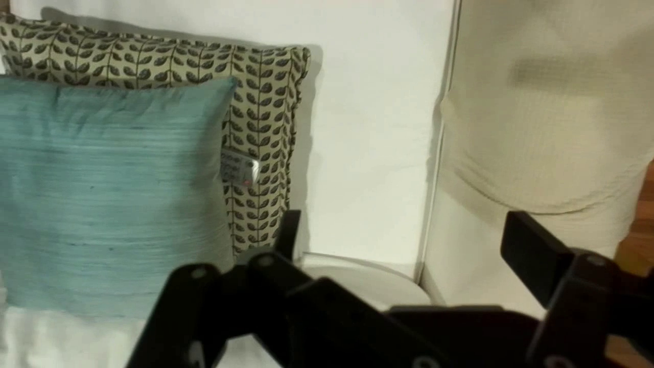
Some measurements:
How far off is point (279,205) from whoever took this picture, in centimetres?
63.2cm
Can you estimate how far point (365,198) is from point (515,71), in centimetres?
33.0cm
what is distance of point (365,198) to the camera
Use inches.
28.1in
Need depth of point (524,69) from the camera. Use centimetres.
49.4cm
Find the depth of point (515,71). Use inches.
19.8in
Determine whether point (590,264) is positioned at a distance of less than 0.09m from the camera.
no
